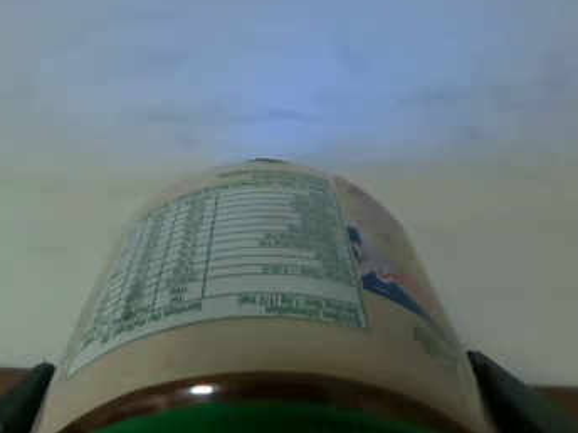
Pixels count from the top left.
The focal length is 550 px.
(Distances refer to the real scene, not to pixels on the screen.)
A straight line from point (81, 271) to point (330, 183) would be 198mm long.
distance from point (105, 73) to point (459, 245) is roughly 158mm
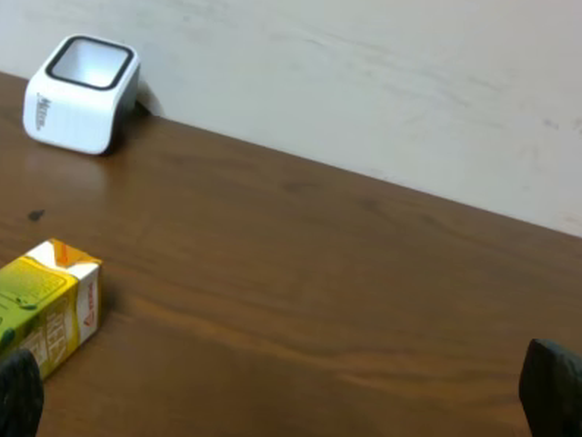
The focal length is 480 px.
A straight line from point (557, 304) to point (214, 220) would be 352mm long.
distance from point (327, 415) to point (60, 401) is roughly 154mm
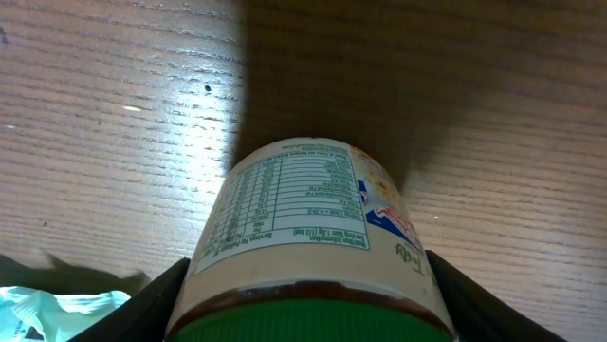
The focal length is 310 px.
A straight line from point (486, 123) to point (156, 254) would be 141mm long.
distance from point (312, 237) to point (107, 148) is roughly 85mm
